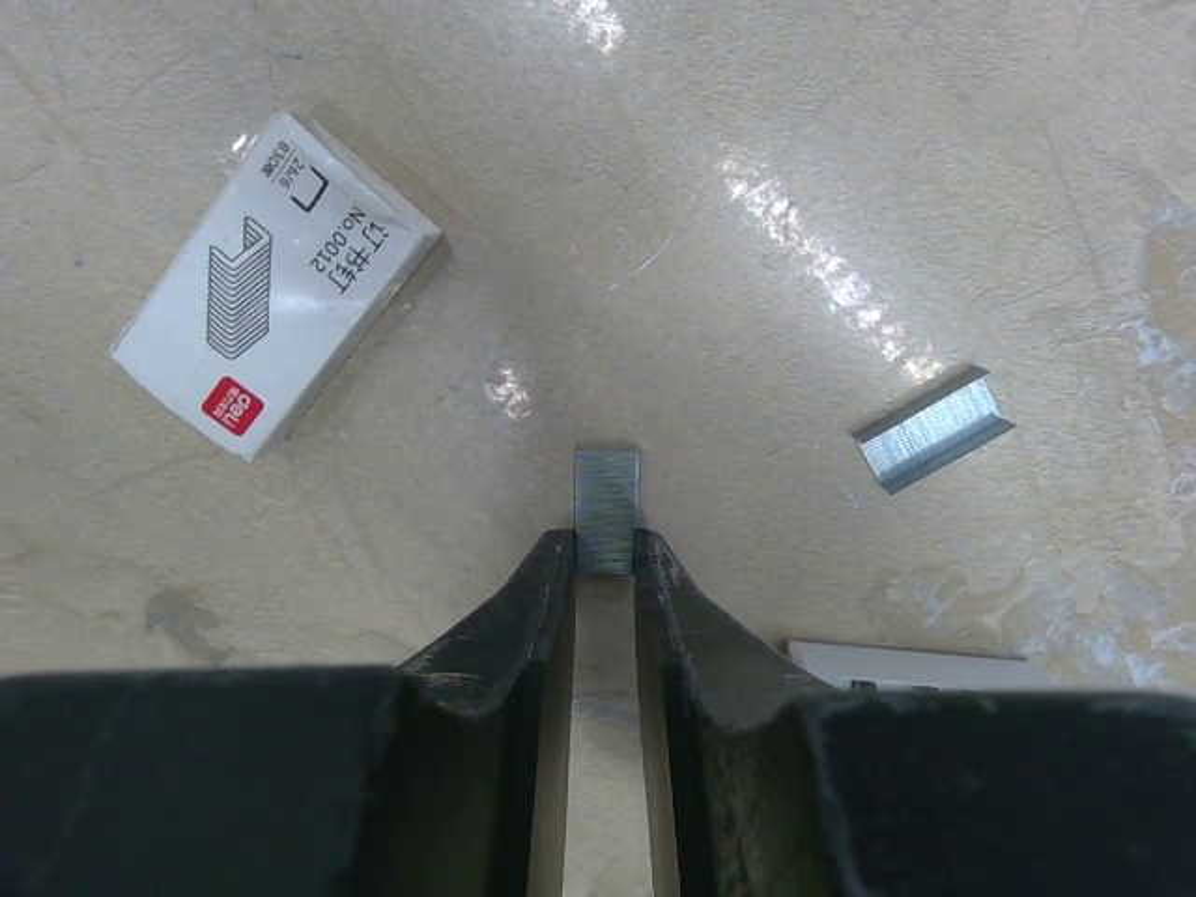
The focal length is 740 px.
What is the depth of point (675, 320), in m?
0.14
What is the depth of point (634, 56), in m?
0.13
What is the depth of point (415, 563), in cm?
15.6
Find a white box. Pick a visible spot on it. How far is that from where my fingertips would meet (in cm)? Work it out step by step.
Where the fingertips would meet: pixel (605, 548), depth ≈ 14.9 cm
White box: pixel (305, 243), depth ≈ 12.2 cm
Forward = object depth - fingertip depth = 12.2 - 14.9 = -2.7 cm
Right of the fingertips ≈ -5.0 cm
Down from the fingertips ≈ -5.4 cm
Distance = √(forward² + right² + down²) = √((-2.7)² + (-5.0)² + (-5.4)²) = 7.8 cm
